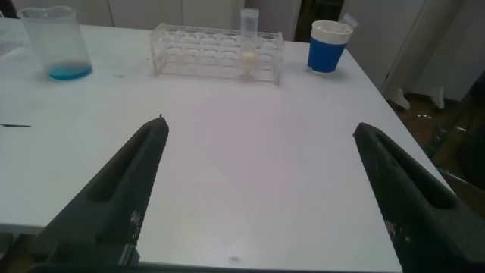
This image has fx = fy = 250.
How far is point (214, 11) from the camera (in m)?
1.106
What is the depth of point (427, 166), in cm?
32.5
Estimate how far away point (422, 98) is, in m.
1.821
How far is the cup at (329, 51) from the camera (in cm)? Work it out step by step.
True size ≈ 10.1 cm
Edge pixels: (327, 72), (333, 21)
Size in the image = √((333 - 327)² + (72 - 21)²) = 51 px
Depth = focal length · true size / size in the image = 250 · 10.1 / 51 = 49.5 cm
